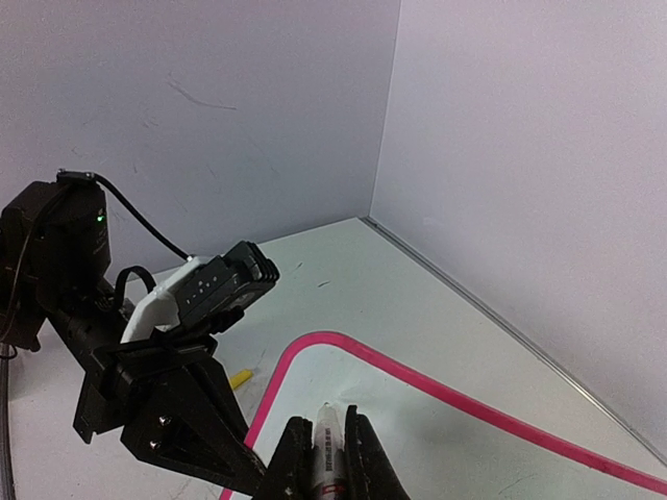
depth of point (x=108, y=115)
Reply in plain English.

From the viewpoint of this photo, point (x=108, y=115) is 16.4 in away.

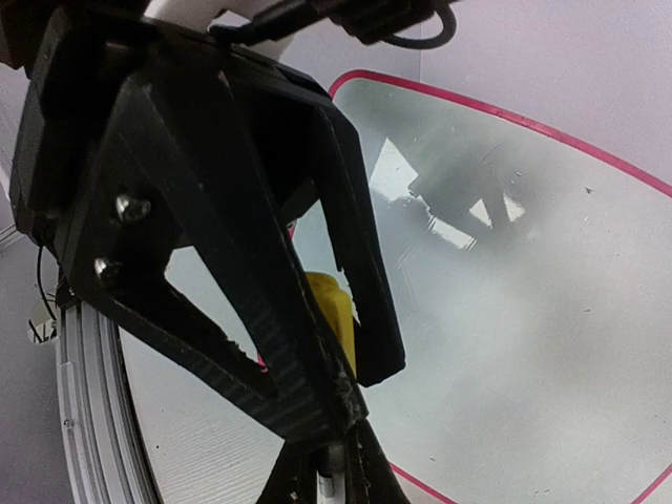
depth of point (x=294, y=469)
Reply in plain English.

From the viewpoint of this photo, point (x=294, y=469) is 2.7 in away.

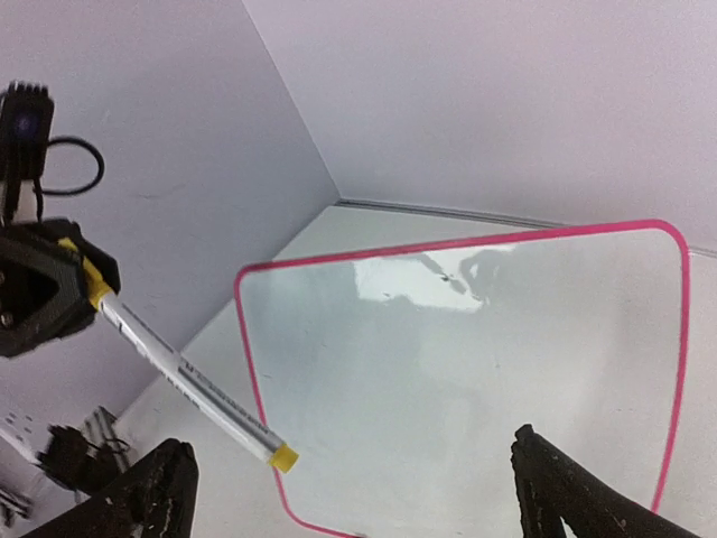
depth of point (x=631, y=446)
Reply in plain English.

From the viewpoint of this photo, point (x=631, y=446) is 7.8 in away.

